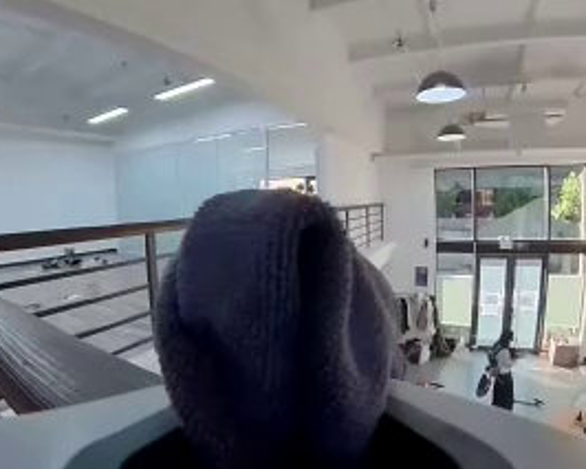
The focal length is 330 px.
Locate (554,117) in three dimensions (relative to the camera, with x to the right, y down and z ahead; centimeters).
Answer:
(460.4, -202.6, 476.2)

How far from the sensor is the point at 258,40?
286.7 cm

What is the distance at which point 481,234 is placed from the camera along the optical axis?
668.6 cm

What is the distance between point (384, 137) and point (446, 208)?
2.08 m

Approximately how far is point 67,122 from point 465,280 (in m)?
9.22

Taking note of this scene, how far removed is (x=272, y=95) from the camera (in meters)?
3.16

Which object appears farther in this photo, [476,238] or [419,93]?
[476,238]

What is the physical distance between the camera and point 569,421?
3300 mm

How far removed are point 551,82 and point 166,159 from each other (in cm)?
735.0

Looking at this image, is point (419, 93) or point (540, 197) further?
point (540, 197)

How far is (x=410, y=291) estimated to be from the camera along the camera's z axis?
23.936ft

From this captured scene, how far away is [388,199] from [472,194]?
1852 mm

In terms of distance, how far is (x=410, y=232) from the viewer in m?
7.22

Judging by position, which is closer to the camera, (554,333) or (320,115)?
(320,115)

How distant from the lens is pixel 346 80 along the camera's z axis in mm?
4950

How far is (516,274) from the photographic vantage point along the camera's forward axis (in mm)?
6432

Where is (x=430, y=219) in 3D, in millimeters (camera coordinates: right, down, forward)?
(3033, -327, 7014)

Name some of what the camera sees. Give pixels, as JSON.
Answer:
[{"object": "cloth", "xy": [272, 346]}, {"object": "handrail", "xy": [16, 346]}]
